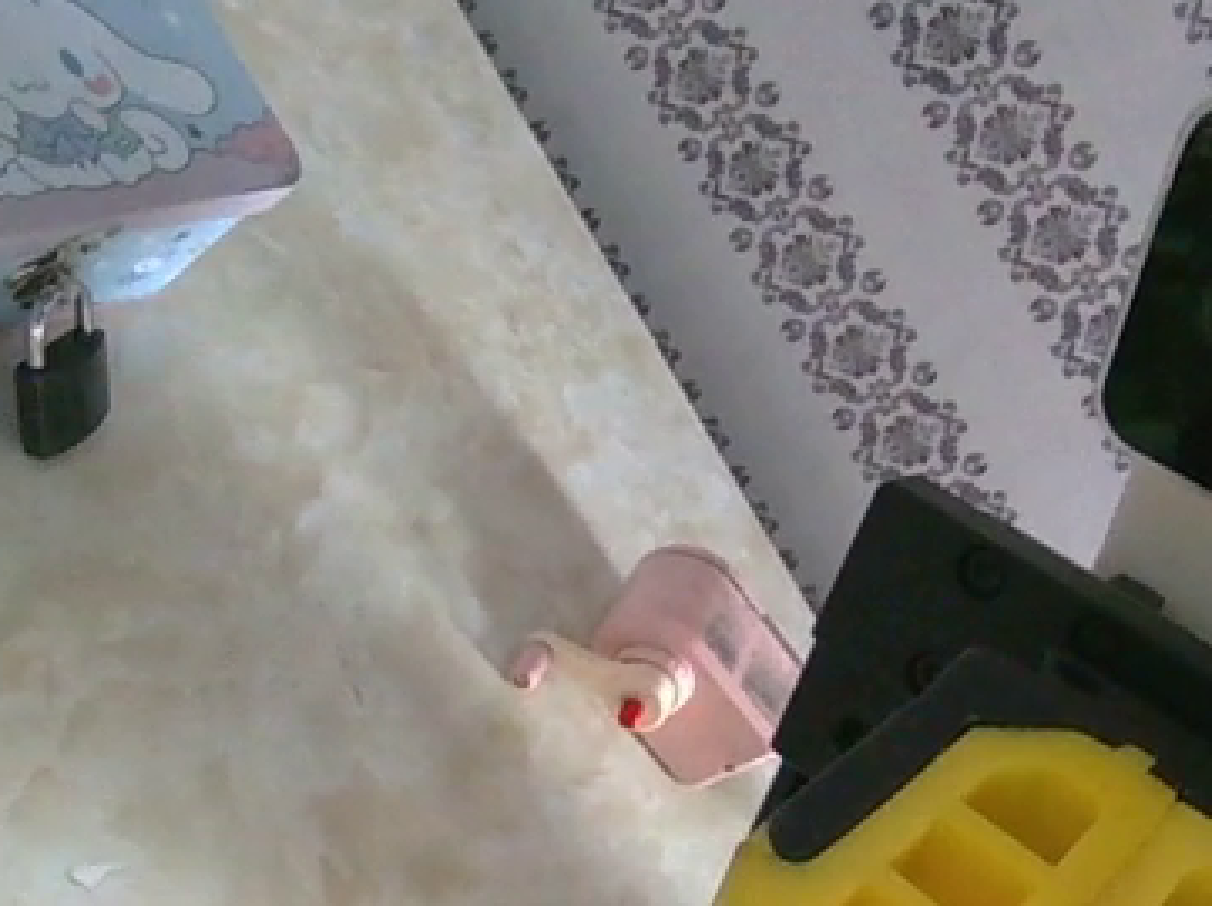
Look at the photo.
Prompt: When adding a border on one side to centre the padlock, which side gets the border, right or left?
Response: left

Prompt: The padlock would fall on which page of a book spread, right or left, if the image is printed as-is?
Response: left

